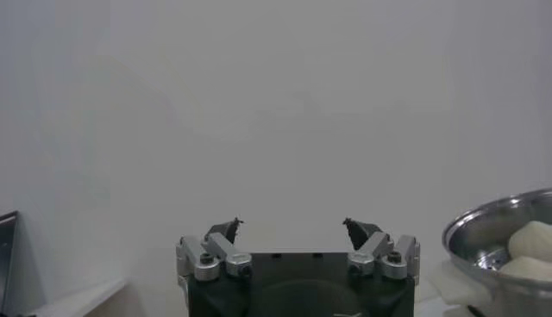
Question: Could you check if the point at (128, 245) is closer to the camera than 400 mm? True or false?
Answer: False.

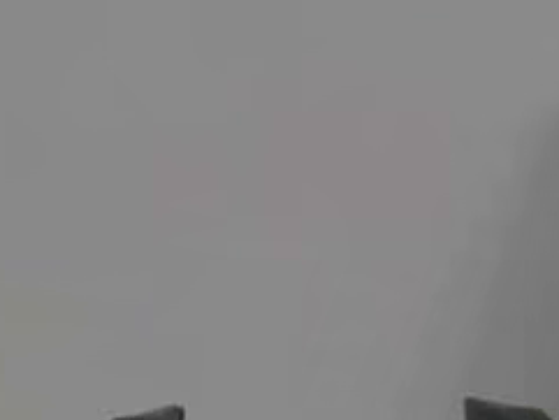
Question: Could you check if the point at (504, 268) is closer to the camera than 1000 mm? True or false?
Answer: True.

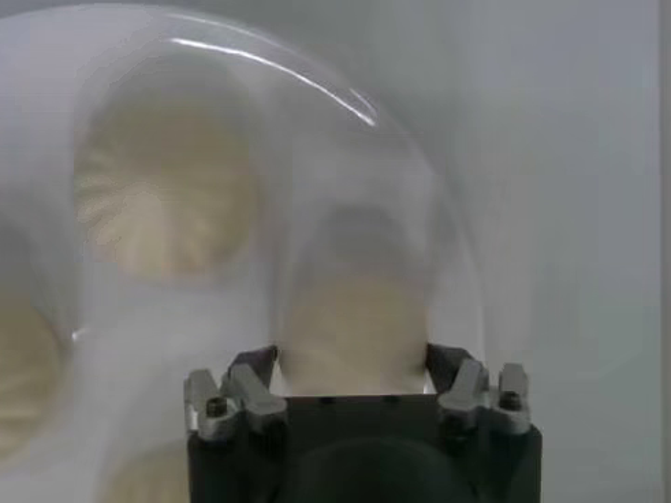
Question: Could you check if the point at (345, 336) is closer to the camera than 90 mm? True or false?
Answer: False.

